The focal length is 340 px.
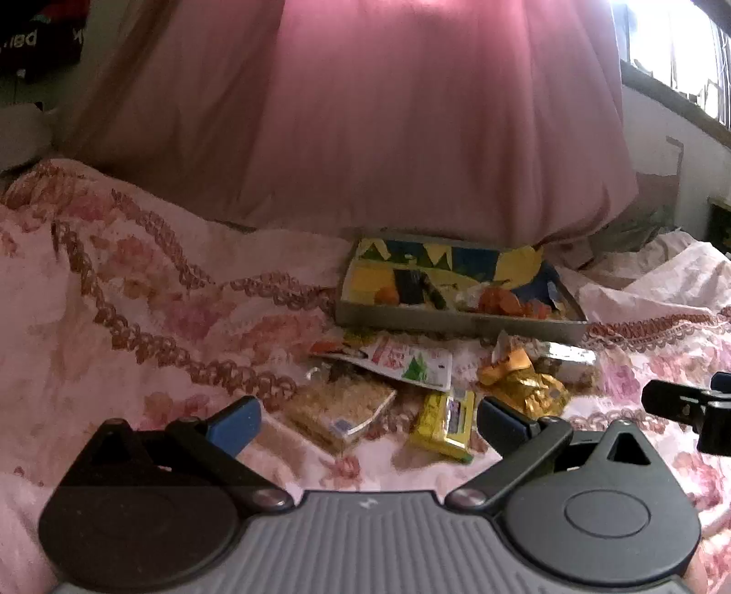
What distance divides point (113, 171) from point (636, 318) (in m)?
1.228

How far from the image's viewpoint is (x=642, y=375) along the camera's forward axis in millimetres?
351

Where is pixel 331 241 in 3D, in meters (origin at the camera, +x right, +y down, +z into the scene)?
(-0.071, -0.139, 0.608)

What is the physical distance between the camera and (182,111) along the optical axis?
61.3 cm

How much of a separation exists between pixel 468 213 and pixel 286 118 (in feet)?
1.468

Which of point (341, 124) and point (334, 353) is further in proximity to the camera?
point (341, 124)

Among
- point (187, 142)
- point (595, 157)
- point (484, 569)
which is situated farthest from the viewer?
point (187, 142)

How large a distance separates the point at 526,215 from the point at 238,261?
0.566 meters

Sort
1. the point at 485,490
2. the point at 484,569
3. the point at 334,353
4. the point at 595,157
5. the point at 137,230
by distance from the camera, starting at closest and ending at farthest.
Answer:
the point at 484,569 < the point at 485,490 < the point at 334,353 < the point at 137,230 < the point at 595,157

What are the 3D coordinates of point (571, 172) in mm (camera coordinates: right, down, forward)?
(413, -296, 560)

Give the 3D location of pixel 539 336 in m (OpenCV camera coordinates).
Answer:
(0.226, 0.026, 0.412)

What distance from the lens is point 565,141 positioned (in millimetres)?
536

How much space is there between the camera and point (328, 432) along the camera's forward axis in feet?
0.896

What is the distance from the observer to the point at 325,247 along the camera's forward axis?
0.591 metres

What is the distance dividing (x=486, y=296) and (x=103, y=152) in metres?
0.956

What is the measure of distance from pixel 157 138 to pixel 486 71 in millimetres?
779

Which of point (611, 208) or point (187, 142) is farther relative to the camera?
point (187, 142)

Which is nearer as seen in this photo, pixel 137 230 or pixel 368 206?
pixel 137 230

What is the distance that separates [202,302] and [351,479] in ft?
1.080

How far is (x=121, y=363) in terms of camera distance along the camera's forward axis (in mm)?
329

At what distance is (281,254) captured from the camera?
55.9cm

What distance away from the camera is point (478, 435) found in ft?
0.984

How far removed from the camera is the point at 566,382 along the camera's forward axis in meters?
0.365
